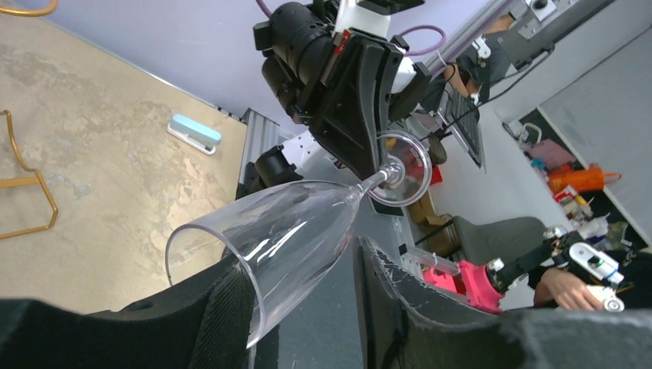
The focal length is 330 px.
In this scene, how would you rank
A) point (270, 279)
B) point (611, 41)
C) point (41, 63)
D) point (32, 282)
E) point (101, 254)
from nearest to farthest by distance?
point (270, 279), point (32, 282), point (101, 254), point (41, 63), point (611, 41)

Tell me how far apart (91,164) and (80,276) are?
19.3 cm

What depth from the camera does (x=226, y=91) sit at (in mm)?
849

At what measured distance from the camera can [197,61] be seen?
781mm

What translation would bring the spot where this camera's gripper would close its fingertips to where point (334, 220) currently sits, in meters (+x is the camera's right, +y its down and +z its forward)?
(0.010, -0.008, 0.024)

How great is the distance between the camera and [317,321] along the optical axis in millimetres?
646

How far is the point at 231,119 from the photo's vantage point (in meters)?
0.840

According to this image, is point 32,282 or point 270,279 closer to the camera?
point 270,279

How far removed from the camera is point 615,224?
216.1cm

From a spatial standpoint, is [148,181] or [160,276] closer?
[160,276]

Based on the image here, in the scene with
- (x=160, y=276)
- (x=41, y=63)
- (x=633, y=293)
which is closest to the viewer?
(x=160, y=276)

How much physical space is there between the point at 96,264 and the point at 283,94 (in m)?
0.362

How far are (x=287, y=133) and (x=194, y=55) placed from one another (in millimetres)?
309

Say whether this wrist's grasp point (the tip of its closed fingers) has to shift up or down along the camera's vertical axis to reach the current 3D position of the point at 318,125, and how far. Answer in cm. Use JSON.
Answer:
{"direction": "up", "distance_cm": 8.2}

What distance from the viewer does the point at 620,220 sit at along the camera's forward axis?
2.181m

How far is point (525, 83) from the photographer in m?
2.746

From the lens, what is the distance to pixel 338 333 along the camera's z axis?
26.03 inches

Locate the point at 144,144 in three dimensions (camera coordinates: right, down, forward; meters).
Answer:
(-0.359, -0.082, 0.631)

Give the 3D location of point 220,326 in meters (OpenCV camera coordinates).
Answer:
(-0.028, 0.036, 0.084)

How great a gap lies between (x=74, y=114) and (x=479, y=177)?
9.206 feet

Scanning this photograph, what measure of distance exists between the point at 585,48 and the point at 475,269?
8.202 feet

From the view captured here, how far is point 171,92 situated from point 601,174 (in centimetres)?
272.6

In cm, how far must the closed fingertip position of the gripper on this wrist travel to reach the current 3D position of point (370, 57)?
18.0

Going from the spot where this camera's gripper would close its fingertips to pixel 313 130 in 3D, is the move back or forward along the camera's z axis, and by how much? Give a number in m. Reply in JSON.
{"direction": "forward", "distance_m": 0.164}

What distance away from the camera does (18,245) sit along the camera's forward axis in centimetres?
42.2

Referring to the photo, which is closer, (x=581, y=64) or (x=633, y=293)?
(x=633, y=293)

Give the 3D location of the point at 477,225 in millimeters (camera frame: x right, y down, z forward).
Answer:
(1178, 305, 2641)
